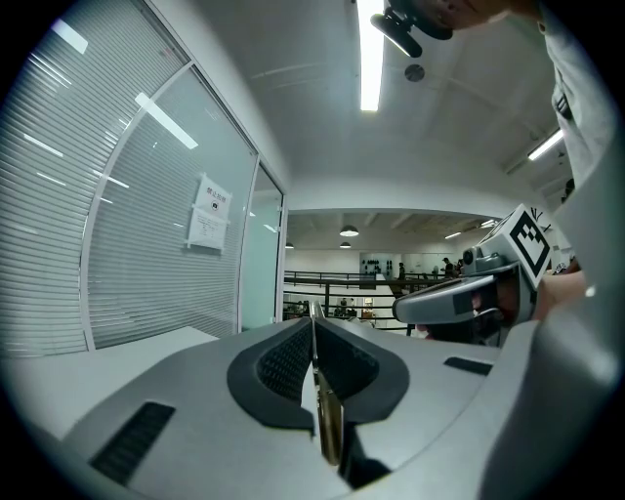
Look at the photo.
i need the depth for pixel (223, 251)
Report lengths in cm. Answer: around 107 cm
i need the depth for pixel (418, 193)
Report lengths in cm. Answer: around 218 cm
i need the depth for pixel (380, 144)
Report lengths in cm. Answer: around 233 cm
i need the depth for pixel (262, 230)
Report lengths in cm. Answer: around 183 cm
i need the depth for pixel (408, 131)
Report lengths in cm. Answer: around 197 cm
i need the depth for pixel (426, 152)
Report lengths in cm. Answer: around 222 cm
